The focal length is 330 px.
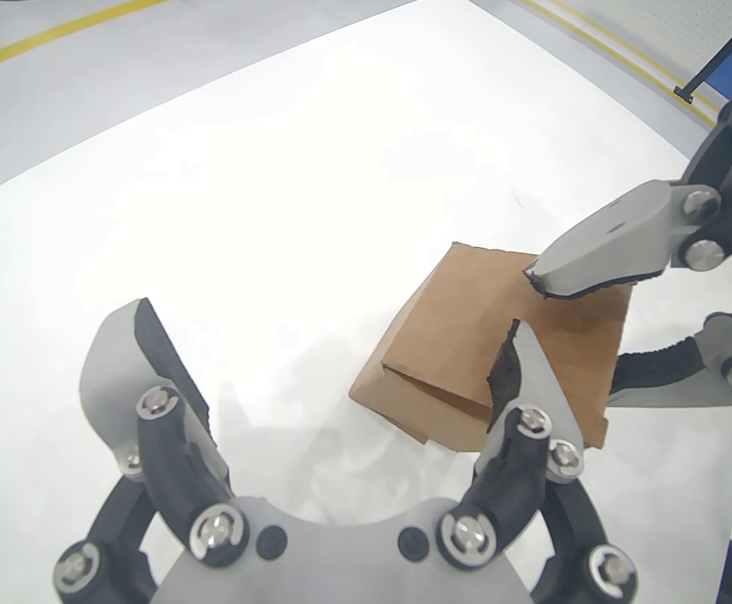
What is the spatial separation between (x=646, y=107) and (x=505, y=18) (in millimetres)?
1015

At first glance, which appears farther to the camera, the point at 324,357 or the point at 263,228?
the point at 263,228

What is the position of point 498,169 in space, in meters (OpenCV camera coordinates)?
(0.139, -0.139, 0.353)

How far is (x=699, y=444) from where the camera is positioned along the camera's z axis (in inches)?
10.60

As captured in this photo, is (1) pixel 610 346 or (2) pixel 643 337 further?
(2) pixel 643 337

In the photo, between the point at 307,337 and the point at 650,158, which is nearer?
the point at 307,337

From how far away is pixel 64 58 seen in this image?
3.661 feet

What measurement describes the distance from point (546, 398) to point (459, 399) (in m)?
0.036

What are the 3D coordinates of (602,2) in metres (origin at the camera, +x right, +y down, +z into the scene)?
(1.574, -1.982, 2.106)

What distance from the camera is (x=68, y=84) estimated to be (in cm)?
106.1

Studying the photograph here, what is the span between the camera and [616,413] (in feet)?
0.856

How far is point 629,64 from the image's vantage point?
7.116 feet

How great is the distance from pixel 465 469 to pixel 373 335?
0.104 metres

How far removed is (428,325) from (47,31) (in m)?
2.026

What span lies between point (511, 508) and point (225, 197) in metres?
0.262

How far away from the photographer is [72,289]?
0.193 metres

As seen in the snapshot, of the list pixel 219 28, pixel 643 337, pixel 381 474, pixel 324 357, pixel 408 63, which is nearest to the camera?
pixel 381 474

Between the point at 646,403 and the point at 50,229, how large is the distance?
33.4cm

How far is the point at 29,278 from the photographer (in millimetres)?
188

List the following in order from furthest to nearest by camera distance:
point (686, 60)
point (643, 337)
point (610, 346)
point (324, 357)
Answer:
point (686, 60), point (643, 337), point (324, 357), point (610, 346)

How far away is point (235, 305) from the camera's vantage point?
217 millimetres

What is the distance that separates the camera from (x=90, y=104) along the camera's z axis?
1.043 metres

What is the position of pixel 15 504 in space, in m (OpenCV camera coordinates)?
(-0.178, 0.103, 0.142)
